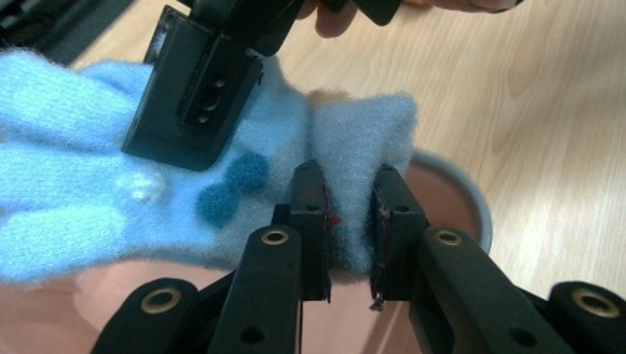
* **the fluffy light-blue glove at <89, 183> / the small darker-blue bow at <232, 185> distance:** 4 cm
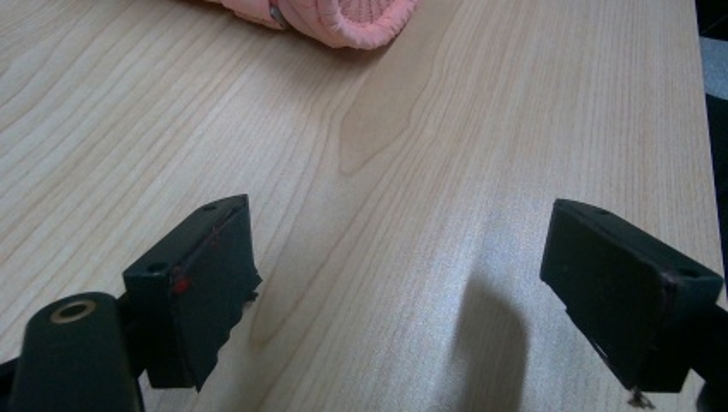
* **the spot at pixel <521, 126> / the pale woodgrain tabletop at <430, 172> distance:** 5 cm
